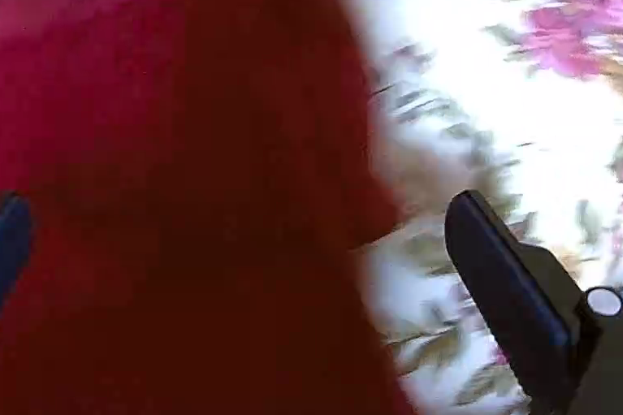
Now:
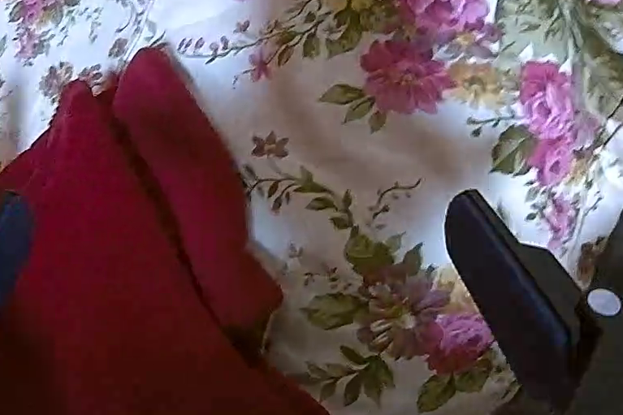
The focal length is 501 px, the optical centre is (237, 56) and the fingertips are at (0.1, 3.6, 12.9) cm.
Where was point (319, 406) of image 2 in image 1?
[390, 366]
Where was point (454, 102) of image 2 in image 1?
[598, 87]
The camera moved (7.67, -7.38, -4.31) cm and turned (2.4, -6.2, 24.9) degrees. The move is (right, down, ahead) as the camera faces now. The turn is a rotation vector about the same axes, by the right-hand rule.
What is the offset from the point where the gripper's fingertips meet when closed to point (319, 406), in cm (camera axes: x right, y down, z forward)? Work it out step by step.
Match in image 1: (390, 366)
Lens distortion: too large to triangulate
Estimated depth ≈ 17.2 cm
Right of the camera ≈ 3.5 cm
Down from the camera ≈ 14.8 cm
Offset = (right, down, depth) − fingertips = (3.5, 14.8, 17.2) − (0.1, 3.6, 12.9) = (3.4, 11.2, 4.3) cm
Between the fingers? no
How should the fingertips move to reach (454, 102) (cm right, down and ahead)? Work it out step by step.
Match in image 1: (598, 87)
Lens distortion: too large to triangulate
Estimated depth ≈ 20.8 cm
Right of the camera ≈ 9.7 cm
Down from the camera ≈ 2.0 cm
Offset = (right, down, depth) − fingertips = (9.7, 2.0, 20.8) − (0.1, 3.6, 12.9) = (9.6, -1.6, 7.9) cm
Between the fingers? no
